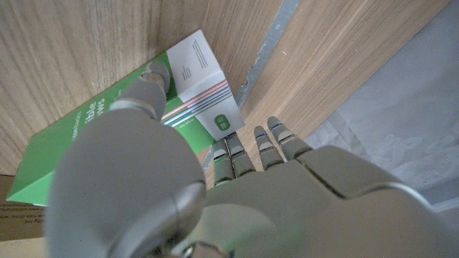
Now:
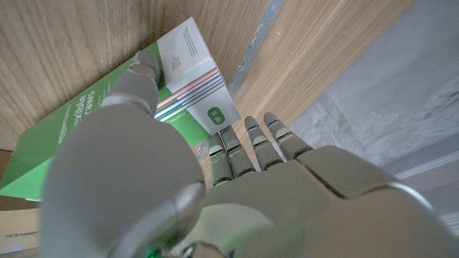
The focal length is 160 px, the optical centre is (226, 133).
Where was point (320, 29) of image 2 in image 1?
[329, 47]
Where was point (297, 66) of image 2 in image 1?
[305, 85]
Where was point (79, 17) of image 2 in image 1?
[67, 40]
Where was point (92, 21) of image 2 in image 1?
[81, 43]
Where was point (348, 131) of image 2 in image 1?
[363, 154]
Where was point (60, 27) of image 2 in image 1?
[47, 50]
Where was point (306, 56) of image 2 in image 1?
[314, 75]
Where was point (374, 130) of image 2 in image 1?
[394, 155]
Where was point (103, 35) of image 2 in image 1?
[93, 57]
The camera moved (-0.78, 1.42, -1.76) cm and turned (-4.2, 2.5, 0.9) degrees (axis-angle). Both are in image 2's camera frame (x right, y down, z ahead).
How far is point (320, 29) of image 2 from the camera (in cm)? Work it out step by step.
Match in image 1: (329, 47)
Lens distortion: small, but non-square pixels can throw off triangulation
Estimated depth: about 23.0 cm
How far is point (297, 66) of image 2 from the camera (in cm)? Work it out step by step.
Match in image 1: (305, 85)
Lens distortion: small, but non-square pixels can throw off triangulation
Estimated depth: about 27.3 cm
